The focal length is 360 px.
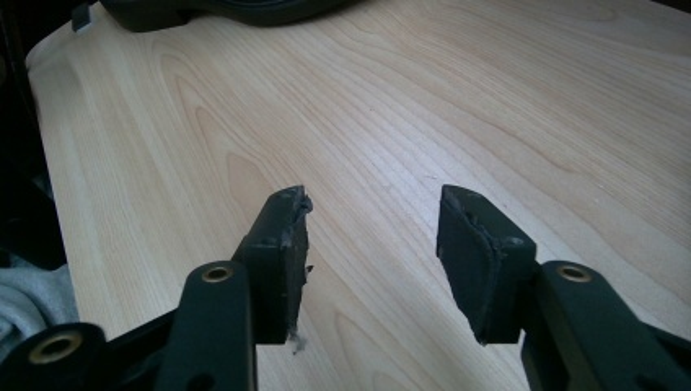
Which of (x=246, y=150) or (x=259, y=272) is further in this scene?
(x=246, y=150)

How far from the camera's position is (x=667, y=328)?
132 mm

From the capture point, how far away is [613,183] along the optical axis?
0.16 m

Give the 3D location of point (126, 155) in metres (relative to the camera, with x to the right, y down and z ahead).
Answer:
(-0.163, -0.030, 0.263)

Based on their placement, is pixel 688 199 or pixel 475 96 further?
pixel 475 96

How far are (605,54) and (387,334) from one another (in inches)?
7.38

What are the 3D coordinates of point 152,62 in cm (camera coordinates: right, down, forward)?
(-16.9, -11.6, 30.9)

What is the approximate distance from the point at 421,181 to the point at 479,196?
9.3 centimetres

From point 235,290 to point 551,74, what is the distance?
204 millimetres

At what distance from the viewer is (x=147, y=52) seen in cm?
31.9

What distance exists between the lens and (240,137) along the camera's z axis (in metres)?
0.24

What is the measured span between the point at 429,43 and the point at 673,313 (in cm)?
18.6

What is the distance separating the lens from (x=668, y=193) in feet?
0.50

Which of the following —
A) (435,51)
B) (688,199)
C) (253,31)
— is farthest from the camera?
(253,31)

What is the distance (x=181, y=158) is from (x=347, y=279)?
150mm

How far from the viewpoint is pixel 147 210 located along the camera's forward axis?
0.23 meters

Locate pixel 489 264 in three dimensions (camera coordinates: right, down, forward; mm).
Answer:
(30, 14, 72)

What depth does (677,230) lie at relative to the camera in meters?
0.14

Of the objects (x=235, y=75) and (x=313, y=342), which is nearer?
(x=313, y=342)

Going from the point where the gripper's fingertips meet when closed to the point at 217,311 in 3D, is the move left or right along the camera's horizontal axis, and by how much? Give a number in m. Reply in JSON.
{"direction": "left", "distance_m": 0.030}

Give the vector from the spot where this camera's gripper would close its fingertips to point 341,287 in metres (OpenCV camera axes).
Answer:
(-0.010, 0.038, 0.060)

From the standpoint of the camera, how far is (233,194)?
0.22 m

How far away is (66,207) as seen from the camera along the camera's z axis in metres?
0.26

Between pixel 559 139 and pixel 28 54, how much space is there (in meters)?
0.51

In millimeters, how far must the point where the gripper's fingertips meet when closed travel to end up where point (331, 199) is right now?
86

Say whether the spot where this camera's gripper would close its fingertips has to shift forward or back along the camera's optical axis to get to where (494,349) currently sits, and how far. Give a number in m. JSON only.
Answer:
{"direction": "forward", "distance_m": 0.031}

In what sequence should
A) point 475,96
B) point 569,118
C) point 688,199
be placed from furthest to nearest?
point 475,96, point 569,118, point 688,199
